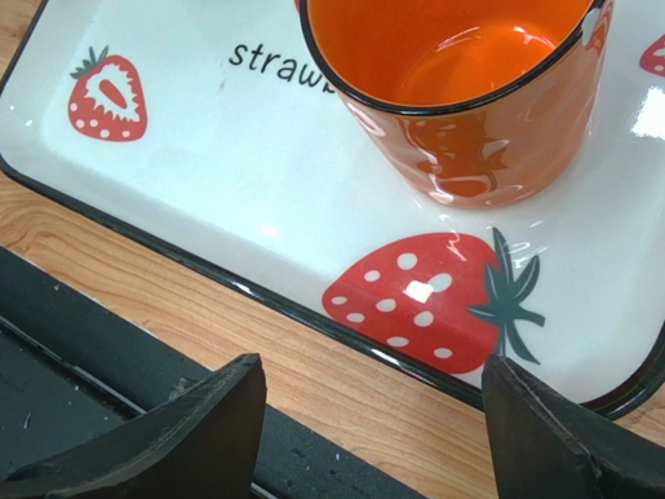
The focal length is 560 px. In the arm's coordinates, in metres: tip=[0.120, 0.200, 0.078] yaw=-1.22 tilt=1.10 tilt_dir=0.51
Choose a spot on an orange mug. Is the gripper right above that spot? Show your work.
Orange mug: pixel (462, 76)
Spot straight below the gripper: (421, 384)
Gap right in the image ≈ 0.018 m
Gap up in the image ≈ 0.124 m
Image right, in the arm's axes = (cos(yaw), sin(yaw)) = (cos(-1.22), sin(-1.22)) = (0.344, -0.939)
Image up, in the arm's axes = (-sin(yaw), cos(yaw)) = (0.939, 0.344)
Move = gap right × image right + gap up × image up = 0.018 × (0.344, -0.939) + 0.124 × (0.939, 0.344) = (0.123, 0.026) m
Target = tip + move = (0.120, 0.200) + (0.123, 0.026) = (0.243, 0.226) m
Length of the move = √(0.123² + 0.026²) = 0.126 m
Lined up (within 0.02 m)? 0.126 ≥ 0.02, so no
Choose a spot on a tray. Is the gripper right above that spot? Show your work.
Tray: pixel (214, 155)
Spot straight below the gripper: (421, 384)
Gap right in the image ≈ -0.103 m
Gap up in the image ≈ 0.111 m
Image right, in the arm's axes = (cos(yaw), sin(yaw)) = (cos(-1.22), sin(-1.22)) = (0.344, -0.939)
Image up, in the arm's axes = (-sin(yaw), cos(yaw)) = (0.939, 0.344)
Move = gap right × image right + gap up × image up = -0.103 × (0.344, -0.939) + 0.111 × (0.939, 0.344) = (0.069, 0.135) m
Target = tip + move = (0.120, 0.200) + (0.069, 0.135) = (0.189, 0.335) m
Length of the move = √(0.069² + 0.135²) = 0.152 m
Lined up (within 0.02 m)? 0.152 ≥ 0.02, so no
